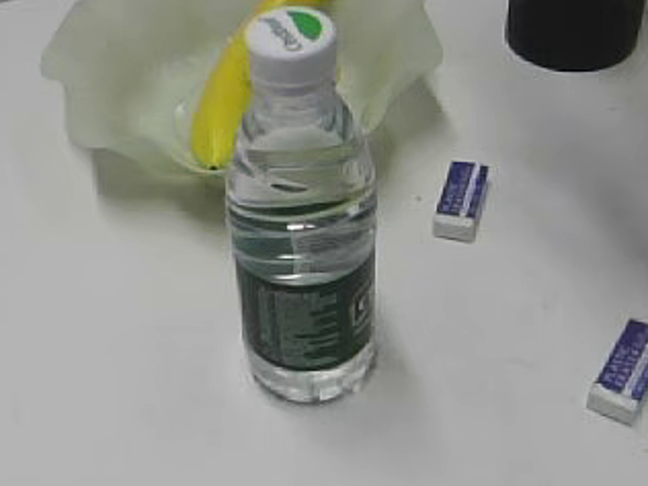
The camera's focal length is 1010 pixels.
Hit the eraser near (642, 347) sideways toward the nearest side edge of the frame. Which way is that, right or left?
1. right 2. left
=> 1. right
From the camera's spot, on which side of the eraser should I tell someone to look for the white cap near (292, 39), left or right?
1. left 2. right
=> 1. left
